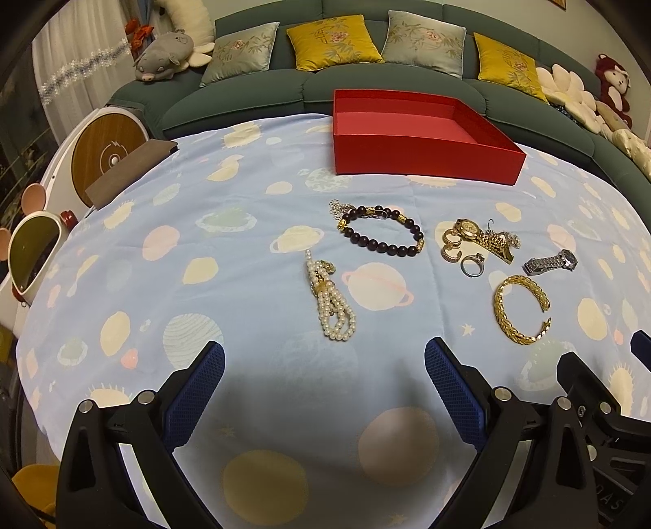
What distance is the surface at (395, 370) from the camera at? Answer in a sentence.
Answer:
The distance between the lens and the surface at (395, 370) is 0.14 metres.
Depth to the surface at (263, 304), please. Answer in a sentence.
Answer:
From where the picture was taken, the surface at (263, 304) is about 0.17 metres away.
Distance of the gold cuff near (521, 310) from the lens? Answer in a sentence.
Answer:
The depth of the gold cuff near (521, 310) is 0.15 metres.
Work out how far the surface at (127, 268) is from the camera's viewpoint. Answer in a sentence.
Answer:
The distance from the camera to the surface at (127, 268) is 0.21 metres.
